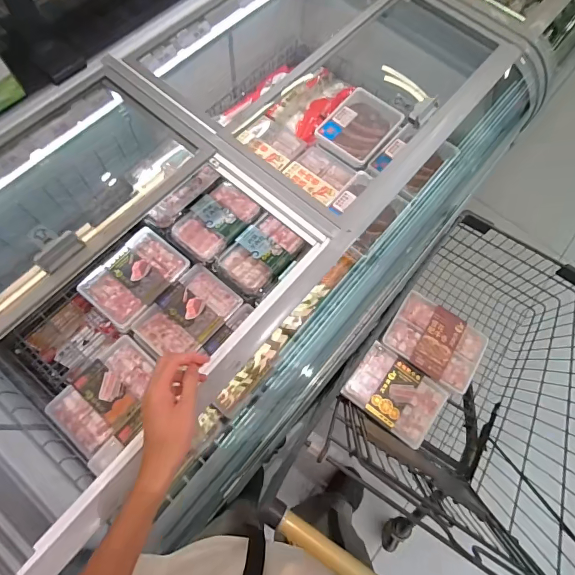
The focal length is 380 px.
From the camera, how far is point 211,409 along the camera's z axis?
821mm

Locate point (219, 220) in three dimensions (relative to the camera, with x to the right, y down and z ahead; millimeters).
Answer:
(-182, -180, 1030)

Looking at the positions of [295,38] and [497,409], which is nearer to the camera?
[497,409]

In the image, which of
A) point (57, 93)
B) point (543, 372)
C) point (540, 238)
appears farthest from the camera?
point (540, 238)

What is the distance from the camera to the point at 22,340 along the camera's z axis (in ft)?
3.441

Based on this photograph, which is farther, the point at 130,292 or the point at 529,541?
the point at 130,292

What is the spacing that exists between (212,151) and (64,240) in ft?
1.069

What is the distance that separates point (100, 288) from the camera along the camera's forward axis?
0.967m

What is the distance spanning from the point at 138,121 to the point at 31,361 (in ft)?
2.261

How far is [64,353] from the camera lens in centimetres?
110.2

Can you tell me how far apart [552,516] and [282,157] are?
3.388 feet

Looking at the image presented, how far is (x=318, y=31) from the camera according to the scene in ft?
4.200

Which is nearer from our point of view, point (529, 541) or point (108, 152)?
point (529, 541)

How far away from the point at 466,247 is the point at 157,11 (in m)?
0.967

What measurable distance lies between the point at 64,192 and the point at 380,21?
0.995 metres

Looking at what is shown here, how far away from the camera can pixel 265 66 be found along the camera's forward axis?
4.099 feet

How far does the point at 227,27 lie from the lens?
3.344ft

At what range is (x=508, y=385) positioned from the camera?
101.8 cm

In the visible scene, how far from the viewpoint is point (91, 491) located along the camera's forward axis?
0.557 meters

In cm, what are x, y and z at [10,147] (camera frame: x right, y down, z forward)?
(-56.7, -28.8, 78.6)

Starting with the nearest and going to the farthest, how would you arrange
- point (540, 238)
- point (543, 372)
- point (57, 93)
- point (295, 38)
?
1. point (57, 93)
2. point (543, 372)
3. point (295, 38)
4. point (540, 238)

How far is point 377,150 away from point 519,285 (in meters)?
0.537

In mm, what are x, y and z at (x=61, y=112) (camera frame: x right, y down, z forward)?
(-487, -377, 826)
